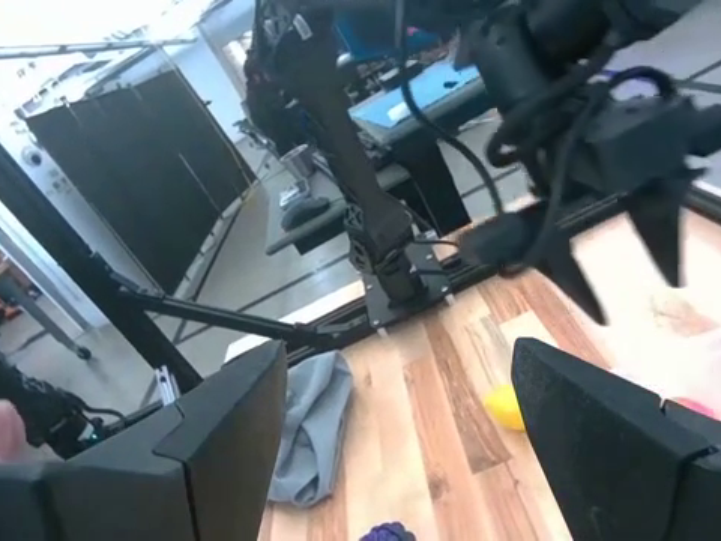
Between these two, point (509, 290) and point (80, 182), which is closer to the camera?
point (509, 290)

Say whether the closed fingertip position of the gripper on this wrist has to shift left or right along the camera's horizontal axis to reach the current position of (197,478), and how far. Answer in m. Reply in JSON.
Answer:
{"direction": "left", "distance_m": 0.030}

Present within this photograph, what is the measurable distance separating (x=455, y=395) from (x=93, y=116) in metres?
4.238

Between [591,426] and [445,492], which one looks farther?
[445,492]

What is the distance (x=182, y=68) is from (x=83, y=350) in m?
2.984

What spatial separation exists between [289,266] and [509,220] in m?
3.292

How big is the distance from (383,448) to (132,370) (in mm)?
3214

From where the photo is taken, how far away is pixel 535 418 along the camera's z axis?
96 millimetres

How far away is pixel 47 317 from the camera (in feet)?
12.980

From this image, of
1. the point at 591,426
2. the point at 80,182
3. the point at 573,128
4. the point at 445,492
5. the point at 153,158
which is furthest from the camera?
the point at 153,158

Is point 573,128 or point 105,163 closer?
point 573,128

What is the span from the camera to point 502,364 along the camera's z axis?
1.784 feet

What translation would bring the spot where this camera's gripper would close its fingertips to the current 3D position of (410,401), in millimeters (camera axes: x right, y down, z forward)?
(49, 134, 458)

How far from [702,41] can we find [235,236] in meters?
4.120

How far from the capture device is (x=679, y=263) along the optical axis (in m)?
0.329

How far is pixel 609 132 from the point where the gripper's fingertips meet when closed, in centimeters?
21.4

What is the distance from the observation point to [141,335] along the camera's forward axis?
27.43 inches

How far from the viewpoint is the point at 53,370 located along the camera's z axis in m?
4.003

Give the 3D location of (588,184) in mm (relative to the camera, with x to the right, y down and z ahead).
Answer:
(132, -50, 285)

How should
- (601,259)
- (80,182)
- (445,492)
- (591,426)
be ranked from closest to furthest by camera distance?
(591,426) → (445,492) → (601,259) → (80,182)

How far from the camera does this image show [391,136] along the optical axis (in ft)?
3.361

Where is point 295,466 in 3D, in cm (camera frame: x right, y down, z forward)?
(-7.0, 21.1, 52.1)

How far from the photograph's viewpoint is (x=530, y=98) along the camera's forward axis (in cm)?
30.3

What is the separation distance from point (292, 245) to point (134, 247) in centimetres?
329.7

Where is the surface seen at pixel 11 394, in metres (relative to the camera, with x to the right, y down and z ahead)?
(-0.555, 0.197, 0.760)

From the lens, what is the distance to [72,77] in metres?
4.475

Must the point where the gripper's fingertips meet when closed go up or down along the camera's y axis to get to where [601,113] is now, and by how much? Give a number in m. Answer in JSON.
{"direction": "up", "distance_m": 0.106}
